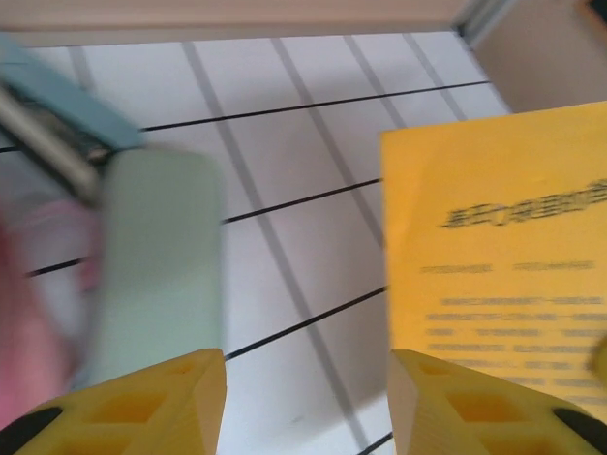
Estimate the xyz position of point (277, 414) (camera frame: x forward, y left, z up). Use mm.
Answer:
(265, 18, -131)

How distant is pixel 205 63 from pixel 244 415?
0.319 meters

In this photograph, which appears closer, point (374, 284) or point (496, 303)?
point (496, 303)

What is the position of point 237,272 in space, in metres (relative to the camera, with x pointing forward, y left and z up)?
(0.299, 0.051, -0.035)

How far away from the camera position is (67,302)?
0.251 meters

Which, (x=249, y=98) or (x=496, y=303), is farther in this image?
(x=249, y=98)

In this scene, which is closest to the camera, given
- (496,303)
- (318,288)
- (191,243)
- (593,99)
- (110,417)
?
(110,417)

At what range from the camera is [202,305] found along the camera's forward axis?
0.781 ft

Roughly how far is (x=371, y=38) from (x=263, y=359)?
411 millimetres

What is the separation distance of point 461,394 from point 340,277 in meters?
0.256

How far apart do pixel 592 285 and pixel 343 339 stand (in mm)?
179

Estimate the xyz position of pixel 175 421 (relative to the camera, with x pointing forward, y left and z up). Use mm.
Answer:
(62, 21, -32)

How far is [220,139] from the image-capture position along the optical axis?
345 mm

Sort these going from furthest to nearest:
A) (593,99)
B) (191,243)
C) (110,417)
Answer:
(593,99) → (191,243) → (110,417)

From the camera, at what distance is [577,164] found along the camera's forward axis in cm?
17.4

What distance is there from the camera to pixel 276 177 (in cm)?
34.8

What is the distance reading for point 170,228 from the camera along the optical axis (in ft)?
0.812

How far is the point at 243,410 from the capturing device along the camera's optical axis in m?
0.260

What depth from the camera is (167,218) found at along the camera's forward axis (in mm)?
250

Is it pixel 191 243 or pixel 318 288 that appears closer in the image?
pixel 191 243

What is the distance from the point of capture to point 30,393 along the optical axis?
8.04 inches

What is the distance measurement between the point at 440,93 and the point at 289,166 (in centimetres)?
25.1

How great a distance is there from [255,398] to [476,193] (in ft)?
0.644
